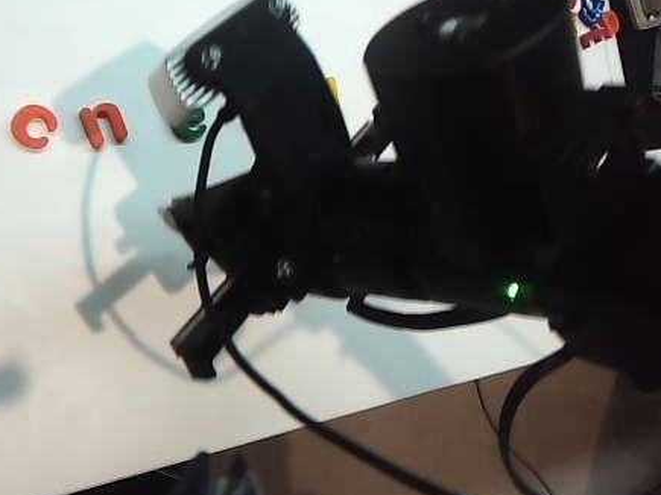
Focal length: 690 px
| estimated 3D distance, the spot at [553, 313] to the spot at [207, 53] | 5.9 inches |
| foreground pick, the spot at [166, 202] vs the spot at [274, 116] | the spot at [274, 116] |
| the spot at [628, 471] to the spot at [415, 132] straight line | 70.1 inches |
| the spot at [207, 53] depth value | 9.8 inches |
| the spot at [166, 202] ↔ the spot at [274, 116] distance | 6.5 inches |
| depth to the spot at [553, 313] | 8.9 inches |
